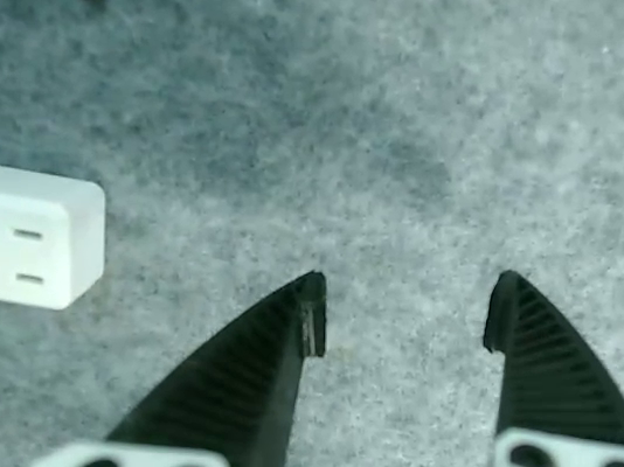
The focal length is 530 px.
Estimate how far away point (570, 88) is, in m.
0.13
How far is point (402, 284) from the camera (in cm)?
15.0
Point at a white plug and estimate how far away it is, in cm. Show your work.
Pixel: (42, 220)
Edge pixels: (43, 174), (43, 306)
Size in the image = 306 - 174 = 132 px
Real size: about 3.3 cm
Distance from the camera = focal length * real size / size in the image = 530 * 3.3 / 132 = 13.2 cm
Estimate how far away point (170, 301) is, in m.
0.15
